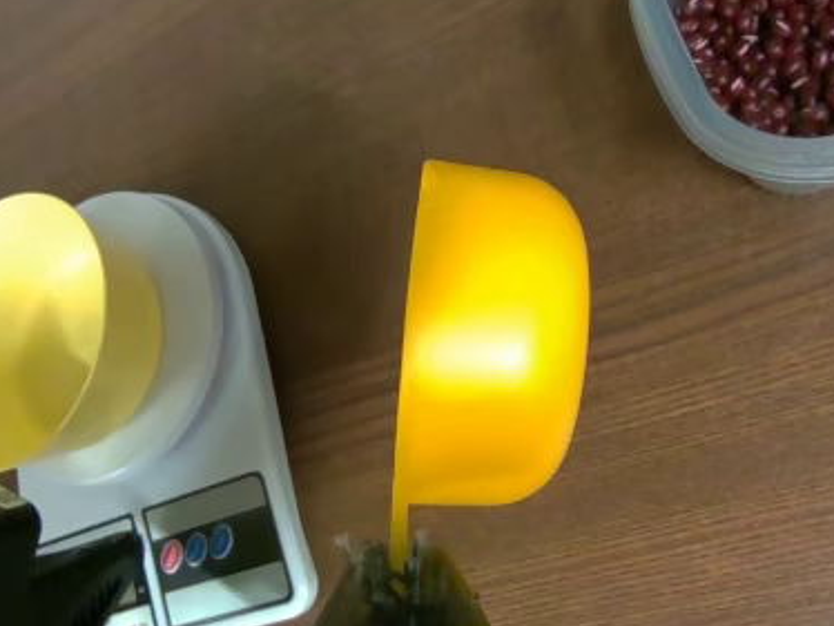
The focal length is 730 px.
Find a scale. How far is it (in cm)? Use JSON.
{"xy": [183, 480], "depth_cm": 32.4}
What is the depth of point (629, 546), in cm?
26.4
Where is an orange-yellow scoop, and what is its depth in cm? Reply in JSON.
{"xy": [496, 313], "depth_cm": 9.3}
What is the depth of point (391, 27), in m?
0.359
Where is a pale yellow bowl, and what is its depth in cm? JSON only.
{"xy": [34, 341], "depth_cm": 35.1}
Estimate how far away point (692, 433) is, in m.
0.264
